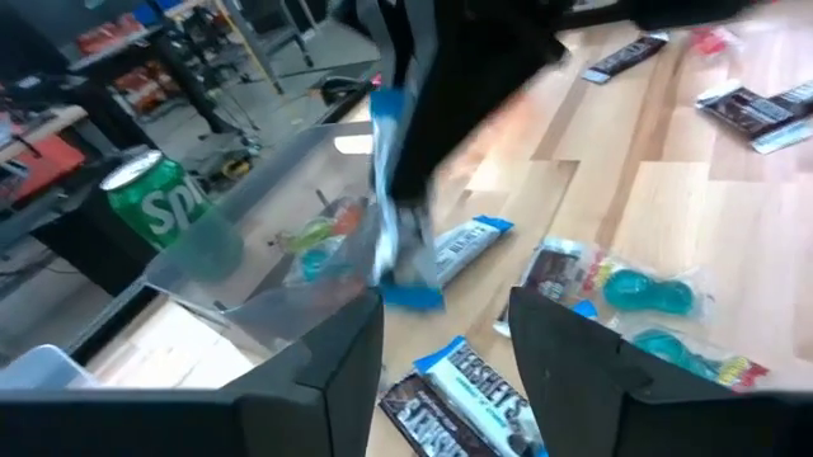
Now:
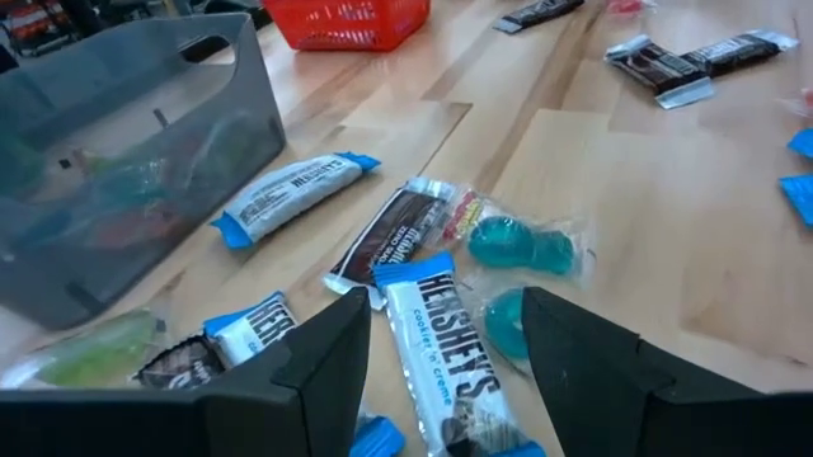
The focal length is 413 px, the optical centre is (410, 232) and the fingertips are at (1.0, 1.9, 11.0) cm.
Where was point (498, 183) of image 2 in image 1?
[616, 236]
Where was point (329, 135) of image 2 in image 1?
[460, 199]
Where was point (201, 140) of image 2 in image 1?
[361, 215]
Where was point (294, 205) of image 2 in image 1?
[456, 267]
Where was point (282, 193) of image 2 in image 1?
[445, 259]
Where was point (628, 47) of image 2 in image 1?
[718, 93]
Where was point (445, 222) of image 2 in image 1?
[582, 277]
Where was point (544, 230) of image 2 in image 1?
[665, 279]
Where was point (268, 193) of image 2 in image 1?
[434, 259]
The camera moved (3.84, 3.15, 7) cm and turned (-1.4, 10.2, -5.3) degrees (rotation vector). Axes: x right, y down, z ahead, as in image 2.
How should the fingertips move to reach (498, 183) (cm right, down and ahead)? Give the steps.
In image 1: (616, 236)
Lens distortion: small
Without the rotation = (616, 236) rotated by (1.4, -10.2, 5.3) degrees = (530, 240)
Disparity in y = 240 − 183 = 57 px
Pixels from centre = 240 − 232 = 8 px
Depth = (focal length × move down − pixels from centre × move ahead) / disparity = (413 × 3.15 − 8 × 7) / 57 = (1300.95 − 56) / 57 = 1244.95 / 57 = 21.8 cm
Right of the camera = (x − centre x) × depth / focal length = (498 − 410) × 21.8 / 413 = 4.6 cm
Down from the camera = (y − centre y) × depth / focal length = (183 − 232) × 21.8 / 413 = -2.6 cm
Offset = (right, down, depth) − fingertips = (4.6, -2.6, 21.8) − (1.0, 1.9, 11.0) = (3.6, -4.5, 10.8) cm
Between the fingers? no
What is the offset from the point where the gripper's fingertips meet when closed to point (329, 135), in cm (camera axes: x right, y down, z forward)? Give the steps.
In image 1: (460, 199)
Lens distortion: small
Without the rotation = (460, 199) rotated by (1.4, -10.2, 5.3) degrees = (390, 190)
Disparity in x = 390 − 329 = 61 px
Pixels from centre = 390 − 410 = -20 px
Depth = (focal length × move right − pixels from centre × move ahead) / disparity = (413 × 3.84 − (-20) × 7) / 61 = (1585.92 − (-140)) / 61 = 1725.92 / 61 = 28.3 cm
Right of the camera = (x − centre x) × depth / focal length = (329 − 410) × 28.3 / 413 = -5.6 cm
Down from the camera = (y − centre y) × depth / focal length = (135 − 232) × 28.3 / 413 = -6.6 cm
Offset = (right, down, depth) − fingertips = (-5.6, -6.6, 28.3) − (1.0, 1.9, 11.0) = (-6.6, -8.5, 17.3) cm
Between the fingers? no
